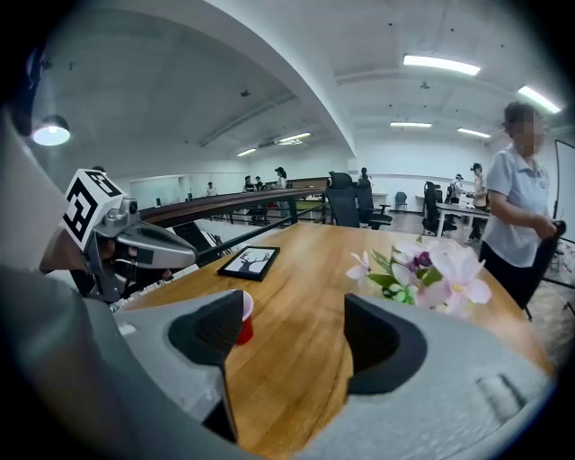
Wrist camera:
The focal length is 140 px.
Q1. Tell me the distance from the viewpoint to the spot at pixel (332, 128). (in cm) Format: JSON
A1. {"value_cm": 224.7}

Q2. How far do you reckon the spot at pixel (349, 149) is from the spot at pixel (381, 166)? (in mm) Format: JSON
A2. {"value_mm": 1719}

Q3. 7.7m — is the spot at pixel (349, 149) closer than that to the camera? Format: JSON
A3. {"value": true}

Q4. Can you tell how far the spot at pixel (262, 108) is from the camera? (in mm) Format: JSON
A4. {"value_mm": 3066}

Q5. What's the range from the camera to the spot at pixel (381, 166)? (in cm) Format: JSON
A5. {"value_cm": 432.6}

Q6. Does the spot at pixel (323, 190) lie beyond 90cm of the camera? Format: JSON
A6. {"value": true}

